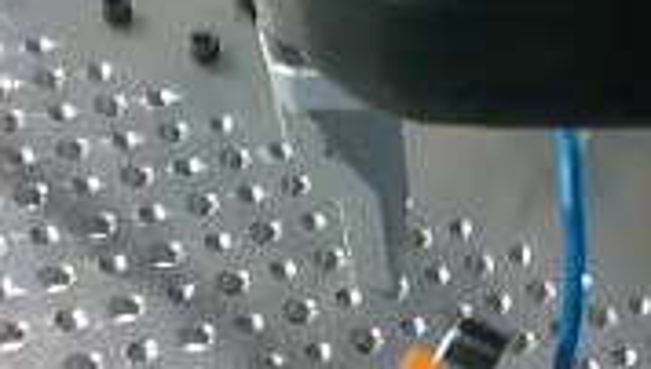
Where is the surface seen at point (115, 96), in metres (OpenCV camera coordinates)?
(-0.062, -0.027, 0.352)

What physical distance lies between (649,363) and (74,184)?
0.565 feet

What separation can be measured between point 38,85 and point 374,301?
0.401 ft

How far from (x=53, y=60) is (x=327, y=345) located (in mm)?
127

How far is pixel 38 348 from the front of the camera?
295 mm

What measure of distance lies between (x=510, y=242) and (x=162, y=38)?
0.13 meters

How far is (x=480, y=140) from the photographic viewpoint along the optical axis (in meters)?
0.36

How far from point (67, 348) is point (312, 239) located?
2.86 inches

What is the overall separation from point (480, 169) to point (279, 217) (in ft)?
0.22

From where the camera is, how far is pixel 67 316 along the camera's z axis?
0.30m

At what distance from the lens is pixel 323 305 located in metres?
0.31

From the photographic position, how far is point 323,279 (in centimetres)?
31.9

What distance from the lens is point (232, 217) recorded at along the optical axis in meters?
0.33

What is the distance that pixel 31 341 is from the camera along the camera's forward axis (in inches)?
11.68

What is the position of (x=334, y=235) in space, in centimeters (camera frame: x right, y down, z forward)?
(0.3, 1.5, 32.9)

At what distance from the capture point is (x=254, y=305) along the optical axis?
1.021ft

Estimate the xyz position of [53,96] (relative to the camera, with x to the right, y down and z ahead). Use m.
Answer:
(-0.079, -0.026, 0.349)

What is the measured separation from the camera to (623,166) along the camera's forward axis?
363 millimetres
